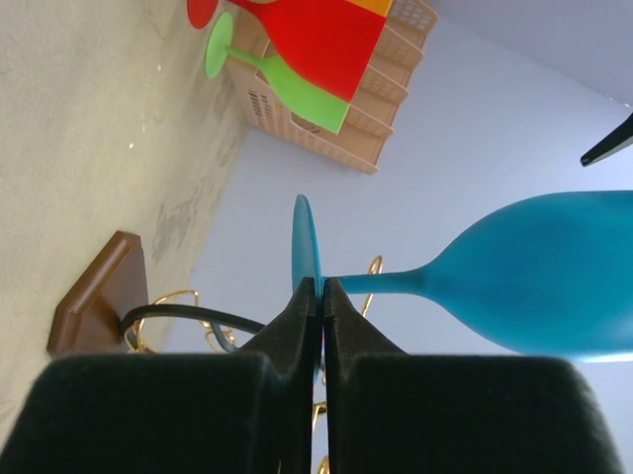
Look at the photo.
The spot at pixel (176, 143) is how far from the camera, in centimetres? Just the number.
44.0

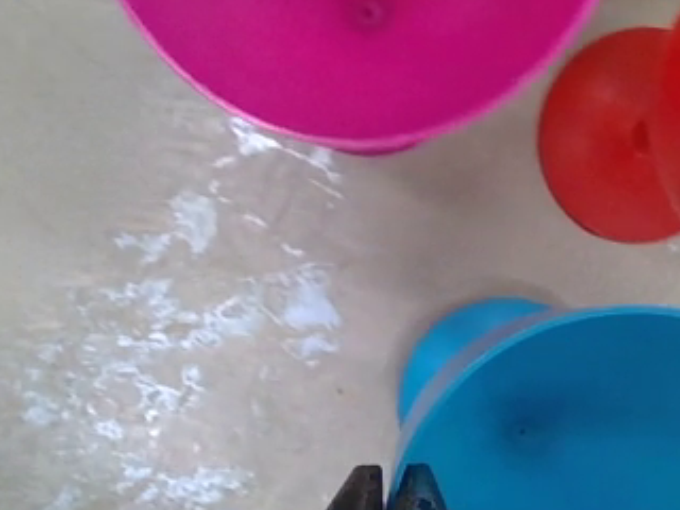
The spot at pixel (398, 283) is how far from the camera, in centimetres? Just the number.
29.6

